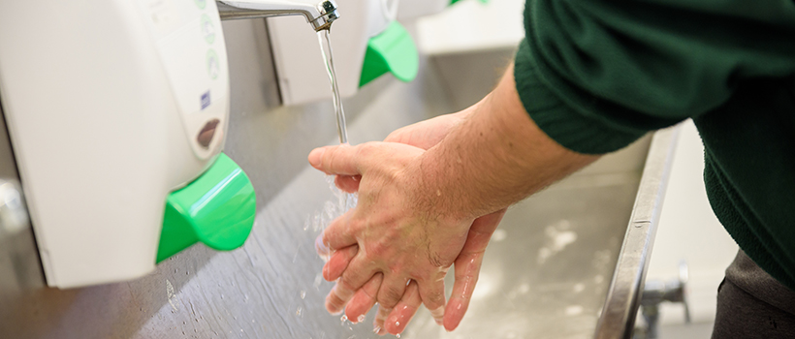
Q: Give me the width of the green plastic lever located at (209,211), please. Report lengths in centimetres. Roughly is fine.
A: 7 centimetres
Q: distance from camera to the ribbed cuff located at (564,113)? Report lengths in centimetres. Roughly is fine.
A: 66 centimetres
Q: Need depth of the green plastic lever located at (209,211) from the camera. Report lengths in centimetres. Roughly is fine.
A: 78 centimetres
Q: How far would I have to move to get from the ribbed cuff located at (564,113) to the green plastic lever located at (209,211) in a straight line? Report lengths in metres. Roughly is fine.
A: 0.31 metres
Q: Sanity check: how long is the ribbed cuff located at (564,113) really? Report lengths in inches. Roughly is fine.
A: 4 inches
